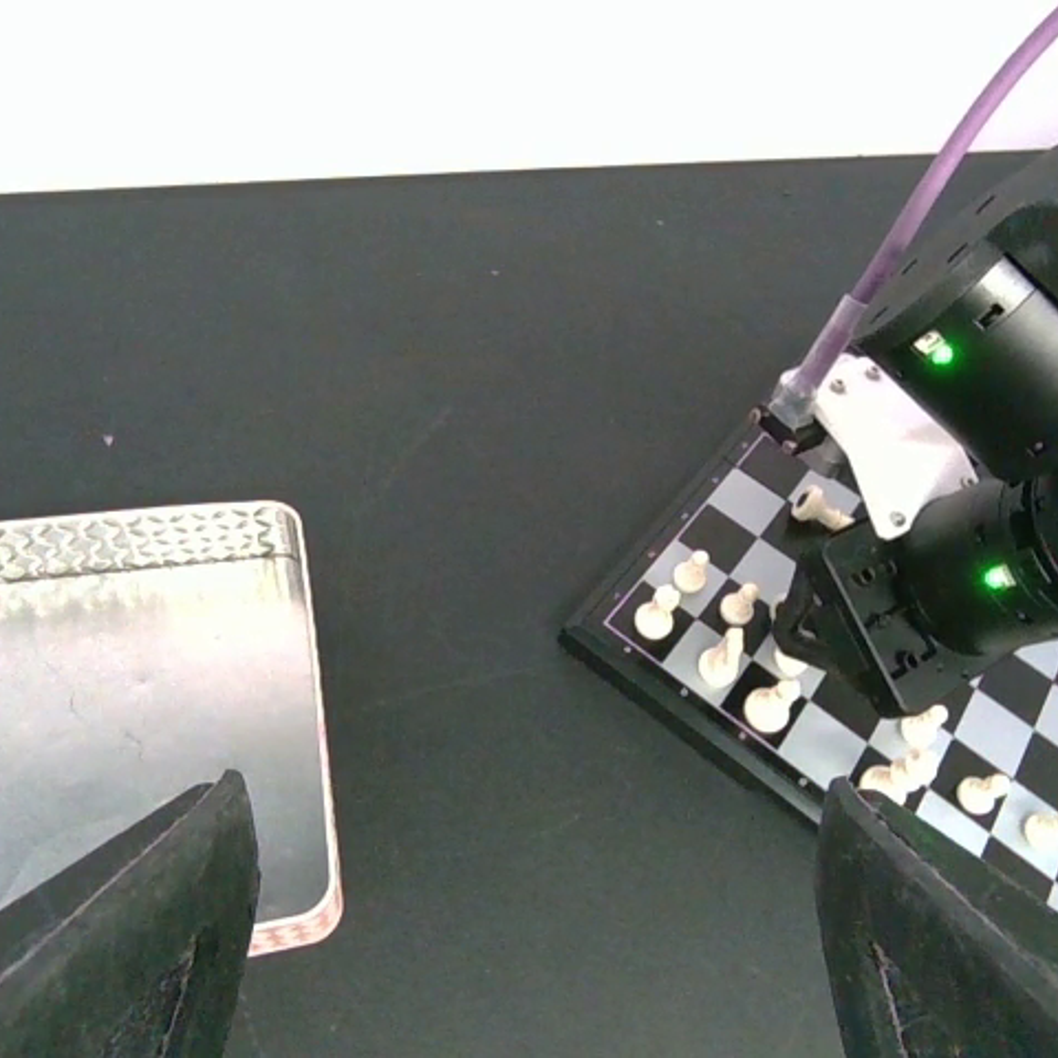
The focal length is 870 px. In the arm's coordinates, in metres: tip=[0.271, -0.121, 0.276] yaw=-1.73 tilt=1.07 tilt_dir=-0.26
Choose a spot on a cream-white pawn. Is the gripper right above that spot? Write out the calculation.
Cream-white pawn: at (655, 616)
Spot straight below the gripper: (414, 1041)
Gap right in the image ≈ 0.095 m
Gap up in the image ≈ 0.172 m
Image right, in the arm's axes = (cos(yaw), sin(yaw)) = (cos(-1.73), sin(-1.73)) = (-0.159, -0.987)
Image up, in the arm's axes = (-sin(yaw), cos(yaw)) = (0.987, -0.159)
Move = gap right * image right + gap up * image up = 0.095 * (-0.159, -0.987) + 0.172 * (0.987, -0.159) = (0.155, -0.121) m
Target = tip + move = (0.271, -0.121) + (0.155, -0.121) = (0.426, -0.242) m
Length of the move = sqrt(0.155^2 + (-0.121)^2) = 0.197 m
Lined up (within 0.02 m)? 0.197 >= 0.02, so no
